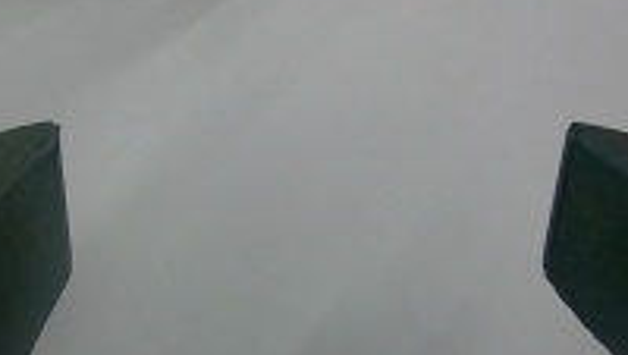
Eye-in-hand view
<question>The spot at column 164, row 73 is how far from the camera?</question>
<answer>approximately 19.7 cm</answer>
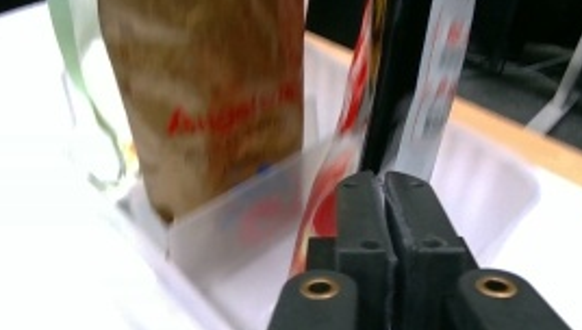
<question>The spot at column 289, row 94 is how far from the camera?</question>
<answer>approximately 23.4 cm</answer>
